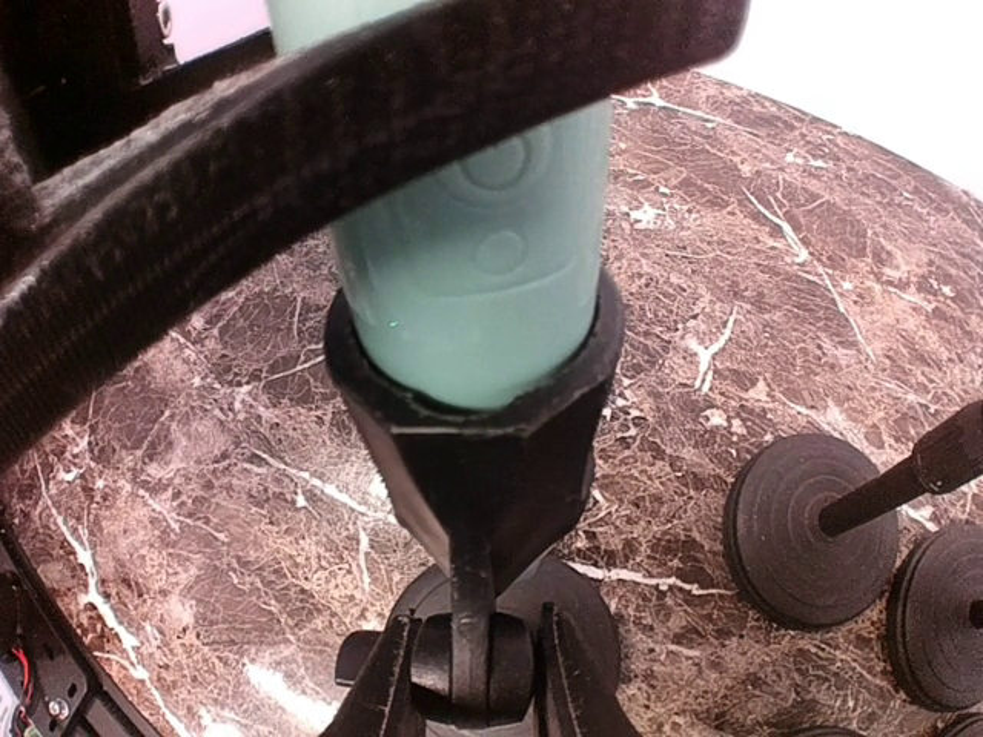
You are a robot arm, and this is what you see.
<question>Is the black stand at <810, 521> less than 13 inches from the gripper's fingertips? True or false?</question>
<answer>True</answer>
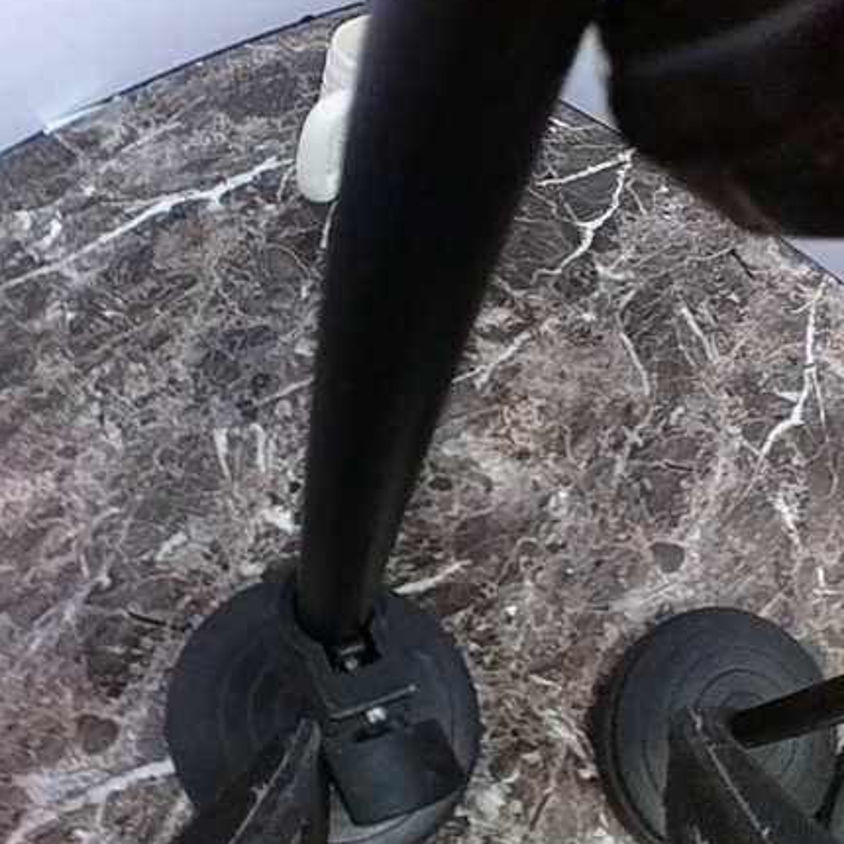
<question>Is the white mug at <322, 140> less than 5 inches from the gripper's fingertips? True or false?</question>
<answer>False</answer>
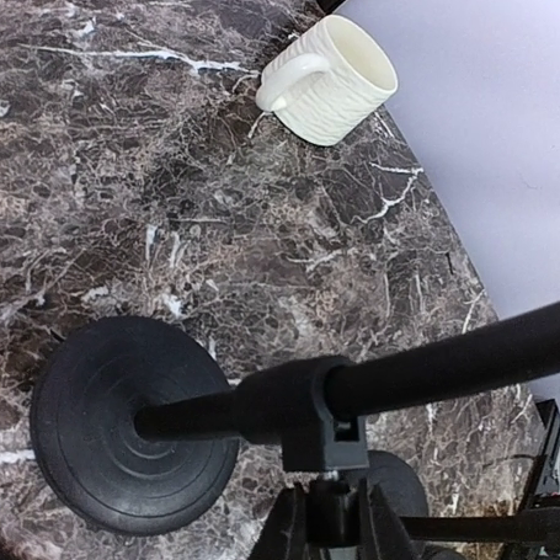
<question>Is the white mug at <331, 78> less than 20 inches from the gripper's fingertips? True or false?</question>
<answer>True</answer>
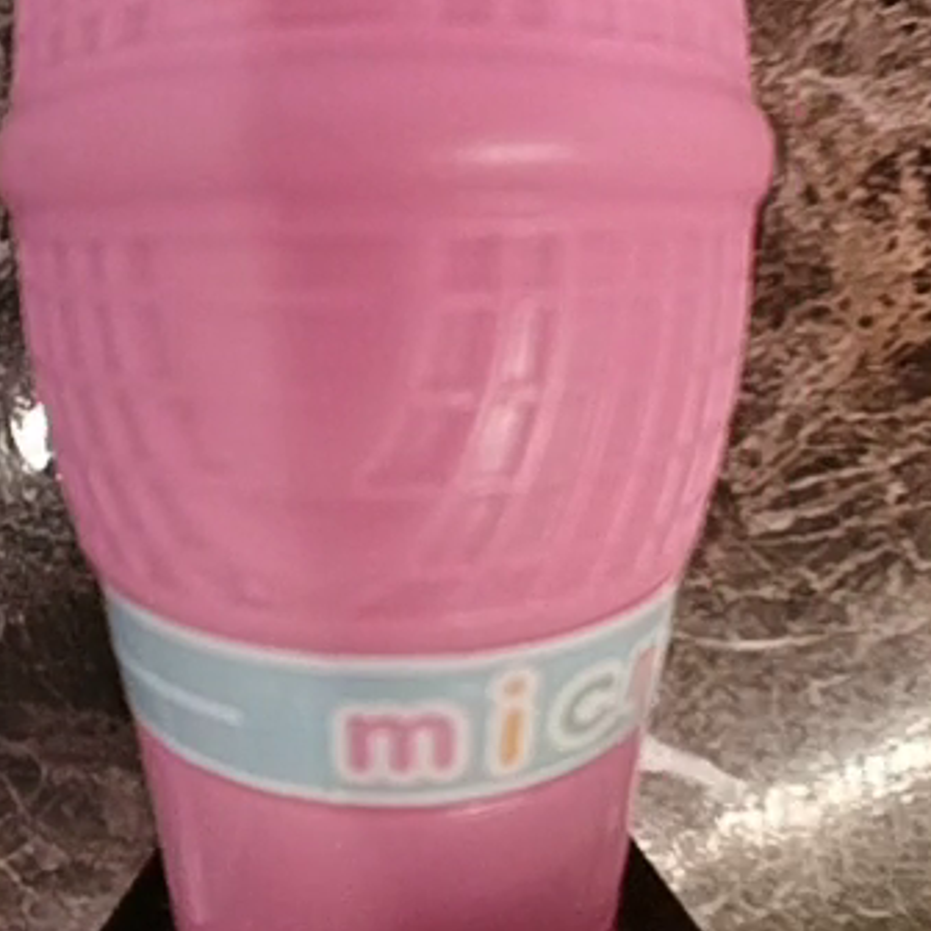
<question>Is the pink microphone at <386, 151> less than 1 inch from the gripper's fingertips? True or false?</question>
<answer>False</answer>
